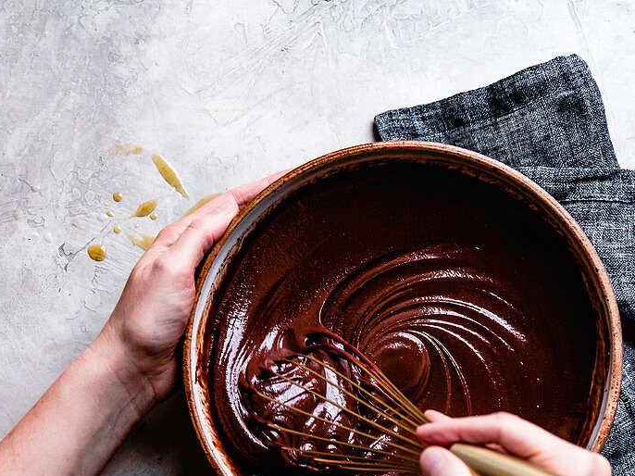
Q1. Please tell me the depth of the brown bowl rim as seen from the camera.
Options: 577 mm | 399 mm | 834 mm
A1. 577 mm

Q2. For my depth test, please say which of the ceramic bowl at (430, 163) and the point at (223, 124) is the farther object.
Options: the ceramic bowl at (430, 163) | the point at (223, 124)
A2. the point at (223, 124)

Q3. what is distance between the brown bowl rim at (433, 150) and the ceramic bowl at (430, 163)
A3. 13 mm

